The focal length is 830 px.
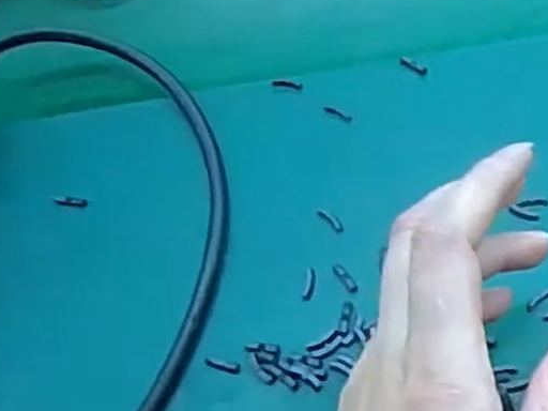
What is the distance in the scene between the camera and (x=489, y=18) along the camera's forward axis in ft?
1.24

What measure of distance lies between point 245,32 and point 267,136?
0.06 m

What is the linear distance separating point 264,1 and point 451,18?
0.300 ft

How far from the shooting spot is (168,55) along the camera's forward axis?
393mm

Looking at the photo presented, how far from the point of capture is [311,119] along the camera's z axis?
1.202 feet

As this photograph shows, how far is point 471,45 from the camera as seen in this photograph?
37.3cm

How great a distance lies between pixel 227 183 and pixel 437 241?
0.538ft

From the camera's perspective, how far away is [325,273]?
0.33 metres

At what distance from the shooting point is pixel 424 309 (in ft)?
0.68

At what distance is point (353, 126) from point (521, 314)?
0.362 ft

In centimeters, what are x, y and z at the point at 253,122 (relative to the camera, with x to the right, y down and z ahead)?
(-0.8, -3.6, 37.1)

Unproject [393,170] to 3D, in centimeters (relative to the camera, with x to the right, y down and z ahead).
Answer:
(5.1, -1.5, 34.8)

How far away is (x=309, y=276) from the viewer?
334 mm

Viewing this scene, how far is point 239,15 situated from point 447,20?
10.0 cm

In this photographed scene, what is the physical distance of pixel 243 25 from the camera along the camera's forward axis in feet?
1.32

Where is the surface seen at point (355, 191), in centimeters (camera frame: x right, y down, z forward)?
(3.5, -0.6, 34.6)

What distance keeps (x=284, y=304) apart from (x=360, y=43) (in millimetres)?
132

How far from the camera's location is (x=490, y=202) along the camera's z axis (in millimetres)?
217
